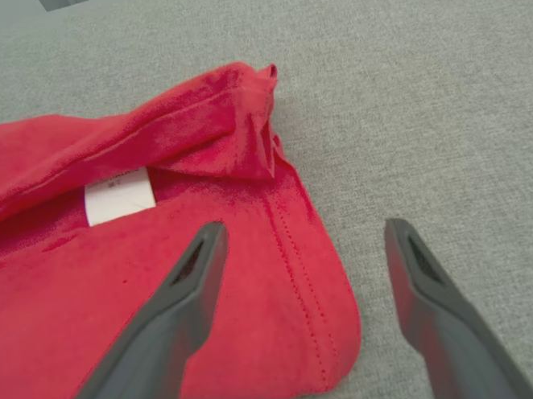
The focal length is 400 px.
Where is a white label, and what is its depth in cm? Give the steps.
Position in the image: (118, 195)
Opposite edges: (84, 207), (151, 186)
Size in pixels = √((151 − 84)² + (207 − 186)²) = 70 px
Real size ≈ 2.9 cm
Distance from the camera = focal length × real size ÷ size in pixels = 400 × 2.9 ÷ 70 = 16.6 cm
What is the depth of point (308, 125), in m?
0.189
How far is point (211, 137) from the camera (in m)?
0.152
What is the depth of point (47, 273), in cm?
15.5
